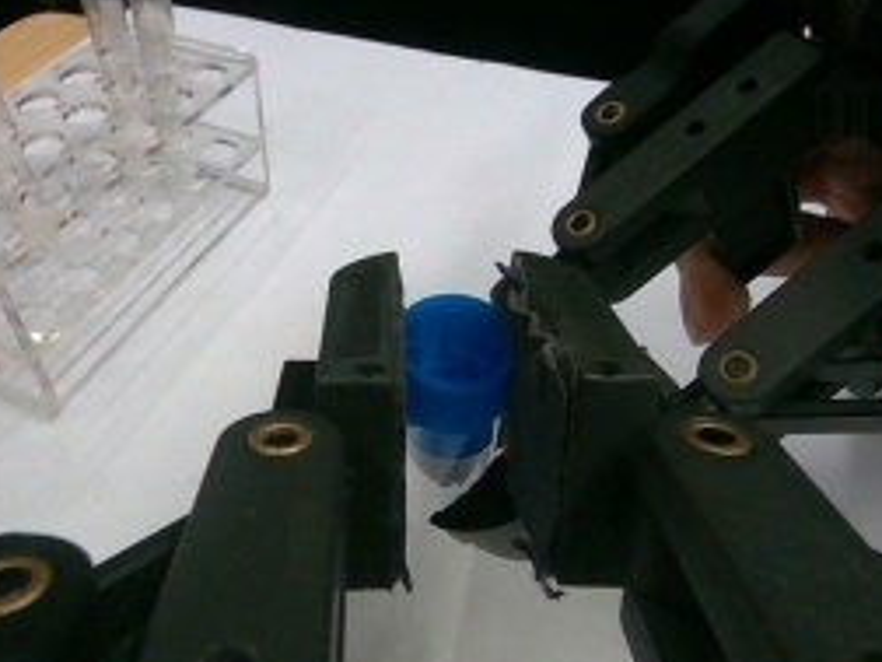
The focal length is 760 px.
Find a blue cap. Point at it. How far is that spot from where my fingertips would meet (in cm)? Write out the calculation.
Where the fingertips would meet: at (446, 345), depth ≈ 11.4 cm
Blue cap: at (456, 331), depth ≈ 9.4 cm
Forward = object depth - fingertip depth = 9.4 - 11.4 = -2.0 cm
Right of the fingertips ≈ 0.0 cm
Down from the fingertips ≈ -0.3 cm
Straight-line distance = sqrt(forward^2 + right^2 + down^2) = sqrt((-2.0)^2 + 0.0^2 + (-0.3)^2) = 2.0 cm
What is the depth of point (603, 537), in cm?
7.8
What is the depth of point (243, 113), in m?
0.418
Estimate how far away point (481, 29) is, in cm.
91.8
